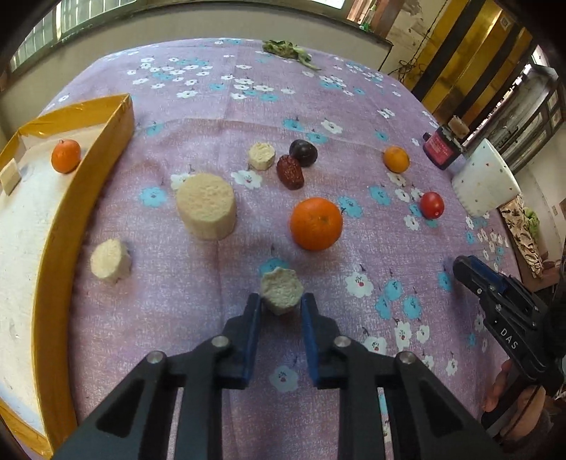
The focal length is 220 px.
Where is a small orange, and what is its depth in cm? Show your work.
Location: (315, 222)
Edges: (289, 223), (342, 223)
Span in the image = 342 - 289 = 53 px
Physical span ≈ 3.5 cm
Depth = focal length * physical span / span in the image = 220 * 3.5 / 53 = 14.5 cm
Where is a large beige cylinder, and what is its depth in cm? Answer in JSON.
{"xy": [205, 198], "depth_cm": 12.2}
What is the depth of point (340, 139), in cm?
22.0
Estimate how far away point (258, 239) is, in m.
0.147
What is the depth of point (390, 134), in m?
0.266
